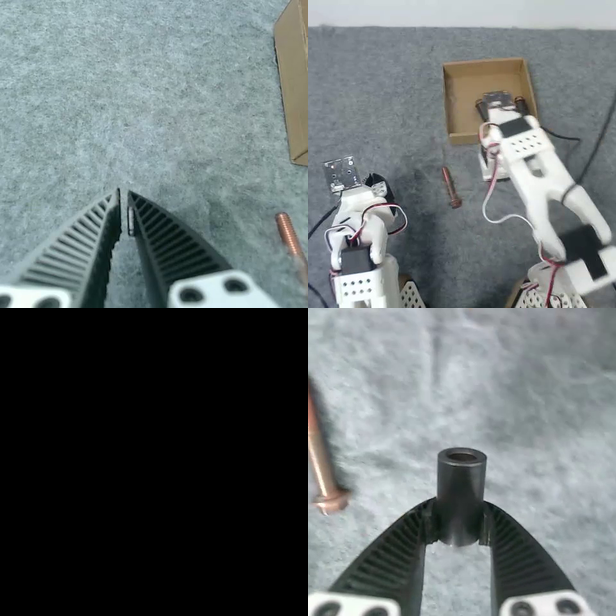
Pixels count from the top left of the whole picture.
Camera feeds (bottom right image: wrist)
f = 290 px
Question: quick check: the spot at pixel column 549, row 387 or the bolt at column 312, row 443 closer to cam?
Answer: The spot at pixel column 549, row 387

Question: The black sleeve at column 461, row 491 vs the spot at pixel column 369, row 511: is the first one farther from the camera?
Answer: No

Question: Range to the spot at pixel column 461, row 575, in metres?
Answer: About 0.192 metres

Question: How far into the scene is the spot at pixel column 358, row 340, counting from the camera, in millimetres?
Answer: About 147 millimetres

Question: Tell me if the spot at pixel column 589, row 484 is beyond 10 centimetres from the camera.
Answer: Yes

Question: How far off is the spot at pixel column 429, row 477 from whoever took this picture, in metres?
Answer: About 0.169 metres

